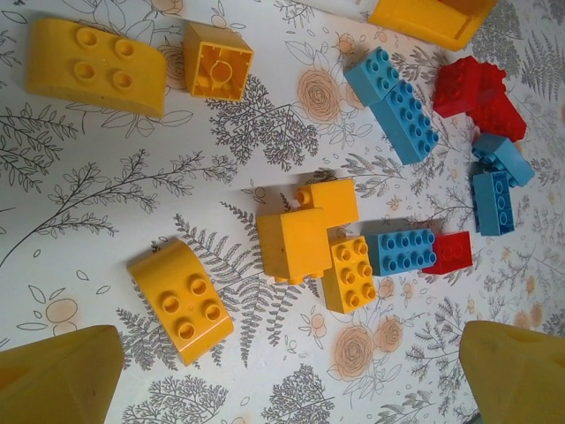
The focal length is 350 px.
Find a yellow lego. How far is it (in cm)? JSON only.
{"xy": [81, 64], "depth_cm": 15.7}
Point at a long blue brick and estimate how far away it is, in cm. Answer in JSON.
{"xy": [407, 127], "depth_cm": 28.0}
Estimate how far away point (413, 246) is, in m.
0.274
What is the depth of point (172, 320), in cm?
17.3
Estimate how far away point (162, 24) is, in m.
0.199
